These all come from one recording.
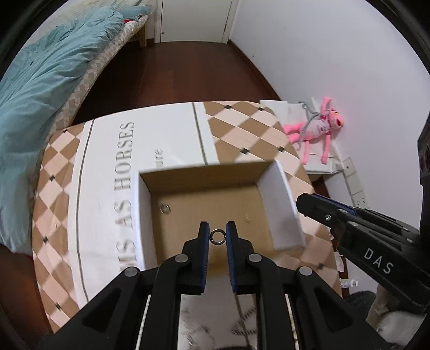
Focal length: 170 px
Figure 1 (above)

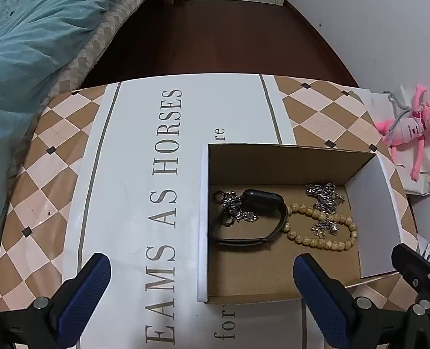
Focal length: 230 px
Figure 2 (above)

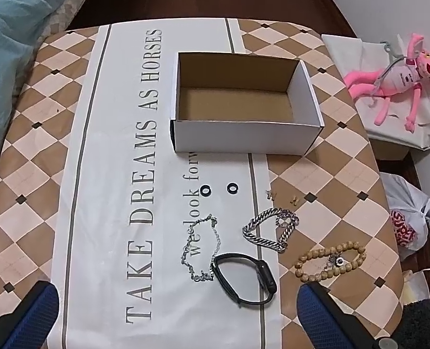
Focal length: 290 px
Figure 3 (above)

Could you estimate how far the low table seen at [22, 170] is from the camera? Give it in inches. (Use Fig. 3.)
13.4 inches

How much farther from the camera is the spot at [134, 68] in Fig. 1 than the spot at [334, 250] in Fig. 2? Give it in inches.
33.7 inches

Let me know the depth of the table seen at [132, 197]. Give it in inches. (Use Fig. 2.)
8.9 inches

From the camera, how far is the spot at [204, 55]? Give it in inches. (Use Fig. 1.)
51.4 inches

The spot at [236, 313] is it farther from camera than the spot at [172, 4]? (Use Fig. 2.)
Nope

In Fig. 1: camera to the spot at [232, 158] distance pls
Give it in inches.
10.9 inches

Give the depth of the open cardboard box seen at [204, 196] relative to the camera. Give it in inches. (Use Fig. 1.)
9.4 inches

